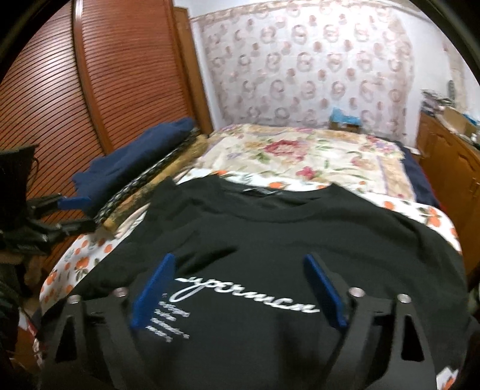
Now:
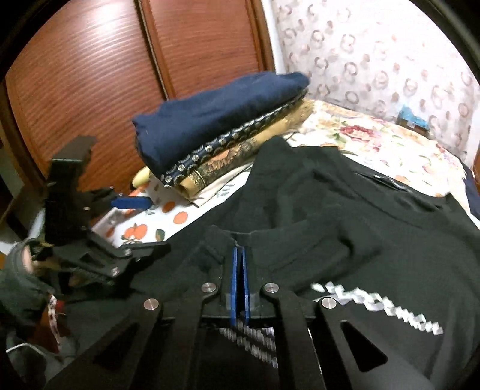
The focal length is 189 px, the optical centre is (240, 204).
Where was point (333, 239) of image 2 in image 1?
[224, 222]
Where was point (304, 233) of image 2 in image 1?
[204, 221]
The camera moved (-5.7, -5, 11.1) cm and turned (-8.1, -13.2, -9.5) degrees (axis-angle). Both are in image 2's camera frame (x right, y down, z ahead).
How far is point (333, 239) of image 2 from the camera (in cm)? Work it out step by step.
In image 1: (224, 222)
Lens distortion: too large to triangulate
Depth by eye: about 18.2 cm
